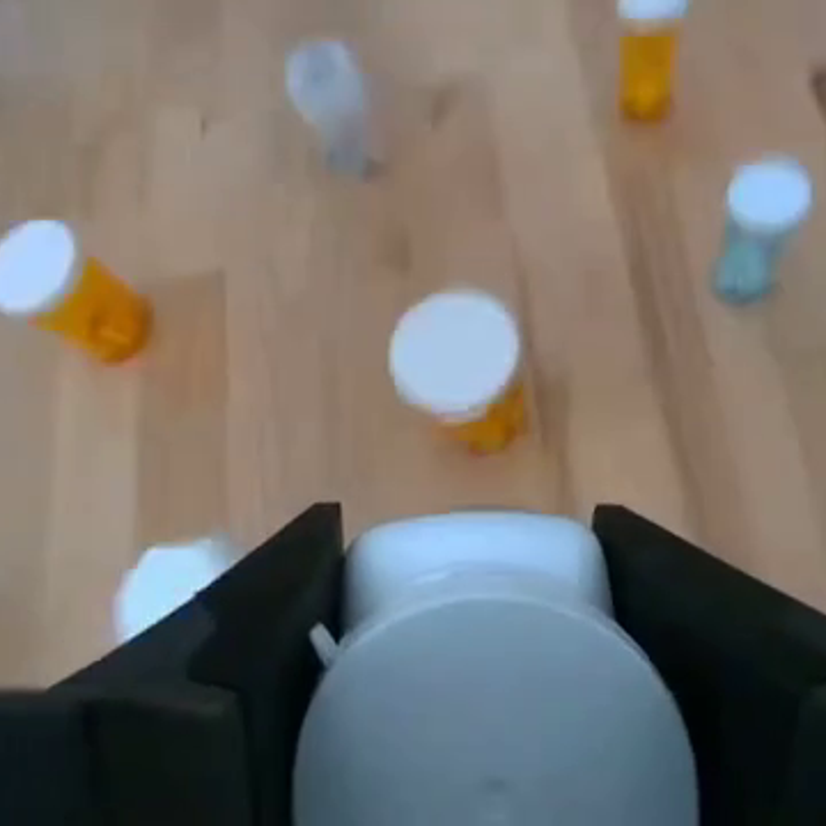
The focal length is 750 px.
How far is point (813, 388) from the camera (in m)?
0.28
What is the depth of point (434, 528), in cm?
9.3
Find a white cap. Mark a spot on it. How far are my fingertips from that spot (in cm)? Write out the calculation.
Where the fingertips would meet: at (469, 551), depth ≈ 11.0 cm
White cap: at (453, 343), depth ≈ 25.5 cm
Ahead = object depth - fingertip depth = 25.5 - 11.0 = 14.5 cm
Right of the fingertips ≈ 0.8 cm
Down from the fingertips ≈ -4.6 cm
Straight-line distance = √(ahead² + right² + down²) = √(14.5² + 0.8² + (-4.6)²) = 15.2 cm
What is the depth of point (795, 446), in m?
0.28
